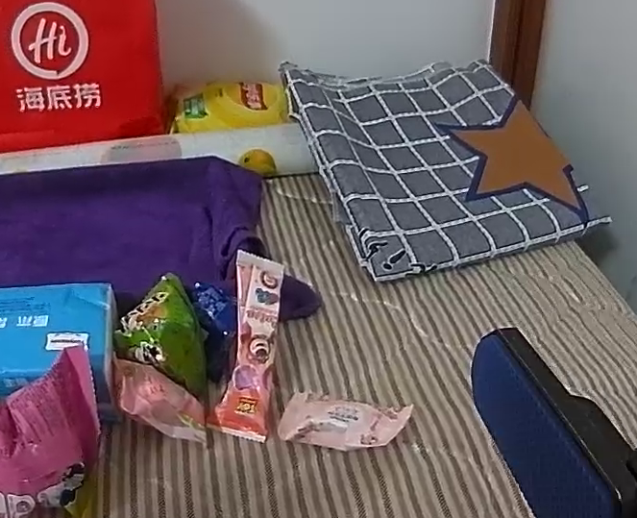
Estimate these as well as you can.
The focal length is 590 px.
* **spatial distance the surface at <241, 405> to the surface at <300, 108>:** 33 centimetres
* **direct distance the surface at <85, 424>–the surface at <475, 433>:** 24 centimetres
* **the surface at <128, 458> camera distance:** 34 centimetres
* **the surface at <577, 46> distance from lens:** 63 centimetres
